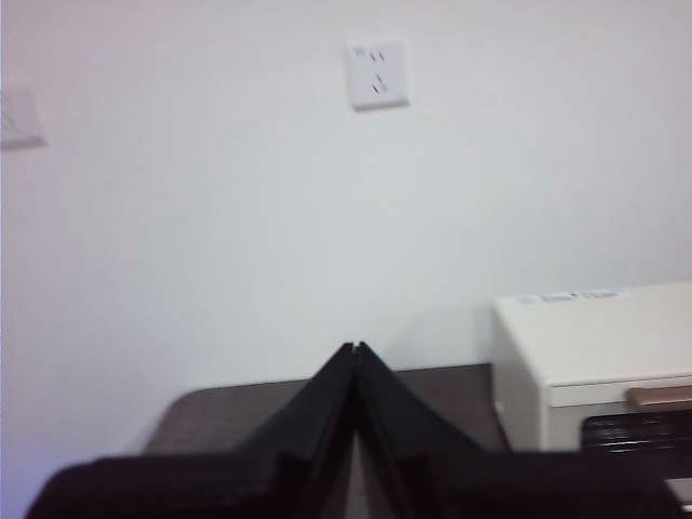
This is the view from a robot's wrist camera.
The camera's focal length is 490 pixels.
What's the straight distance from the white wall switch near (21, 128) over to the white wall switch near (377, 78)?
551 mm.
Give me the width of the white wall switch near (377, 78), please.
85 mm.
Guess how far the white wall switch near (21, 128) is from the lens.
755 mm.
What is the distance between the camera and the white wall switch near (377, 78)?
735 mm.
